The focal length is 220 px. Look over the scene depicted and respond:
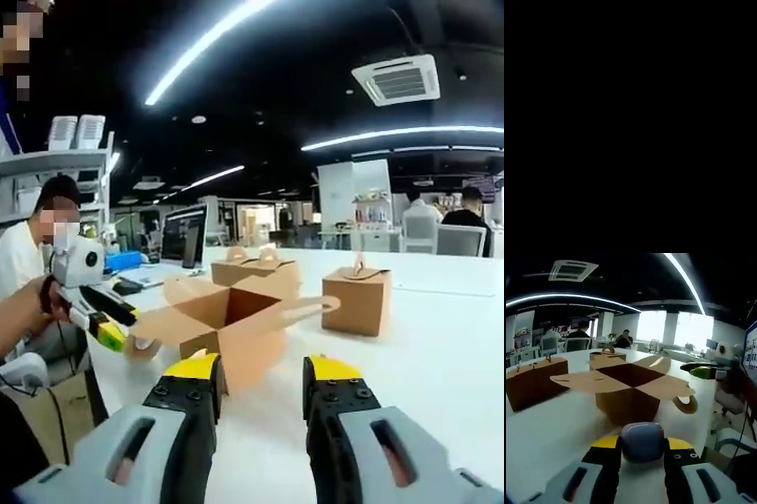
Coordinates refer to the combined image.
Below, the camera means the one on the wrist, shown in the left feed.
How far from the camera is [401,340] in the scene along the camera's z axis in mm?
243

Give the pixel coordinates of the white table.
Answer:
(467, 346)

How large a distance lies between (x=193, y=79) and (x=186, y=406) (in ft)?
9.585

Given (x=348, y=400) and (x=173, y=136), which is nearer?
(x=348, y=400)

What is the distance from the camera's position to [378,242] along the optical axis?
2834 millimetres

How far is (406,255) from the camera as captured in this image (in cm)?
84.6

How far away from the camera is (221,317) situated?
301mm

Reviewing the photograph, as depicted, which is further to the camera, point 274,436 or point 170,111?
point 170,111

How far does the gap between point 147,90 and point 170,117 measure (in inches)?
31.05

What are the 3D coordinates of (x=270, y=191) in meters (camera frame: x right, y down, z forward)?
(0.450, -1.507, 5.370)

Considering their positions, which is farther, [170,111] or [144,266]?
[170,111]

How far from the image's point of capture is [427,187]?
4.137 metres

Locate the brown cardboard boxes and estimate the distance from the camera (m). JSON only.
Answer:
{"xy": [357, 299], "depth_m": 0.285}

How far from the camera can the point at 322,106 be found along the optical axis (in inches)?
100.07

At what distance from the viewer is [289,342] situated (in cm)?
29.7

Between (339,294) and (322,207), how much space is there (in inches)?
209.82

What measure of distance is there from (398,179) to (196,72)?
203.36 inches

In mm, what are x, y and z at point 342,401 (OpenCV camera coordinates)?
(32, 55, 63)

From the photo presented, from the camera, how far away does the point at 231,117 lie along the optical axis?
116.82 inches
